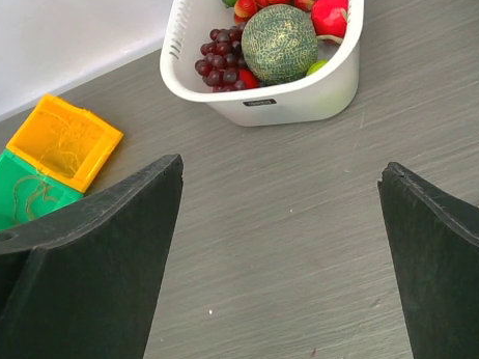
Before I pick it up, is the yellow bin located at column 62, row 139 wider than 7 centimeters?
a: Yes b: No
a
Tell me the distance from the camera to the yellow bin located at column 62, row 139.
a: 79.2 centimeters b: 158.1 centimeters c: 315.6 centimeters d: 39.6 centimeters
a
